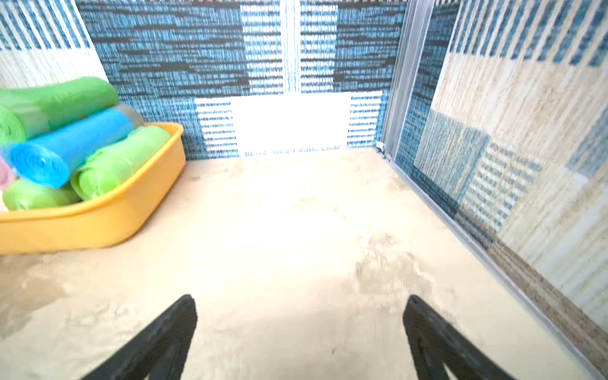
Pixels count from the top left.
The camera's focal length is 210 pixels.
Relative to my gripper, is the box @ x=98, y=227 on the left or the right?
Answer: Left.
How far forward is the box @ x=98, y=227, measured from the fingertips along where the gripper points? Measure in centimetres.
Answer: 12.3 cm.
